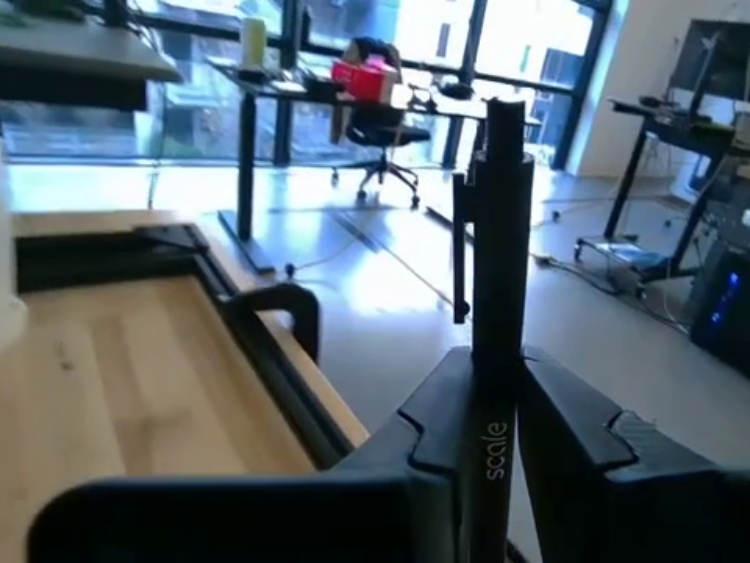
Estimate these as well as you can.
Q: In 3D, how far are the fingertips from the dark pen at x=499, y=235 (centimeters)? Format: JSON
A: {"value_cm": 3.2}
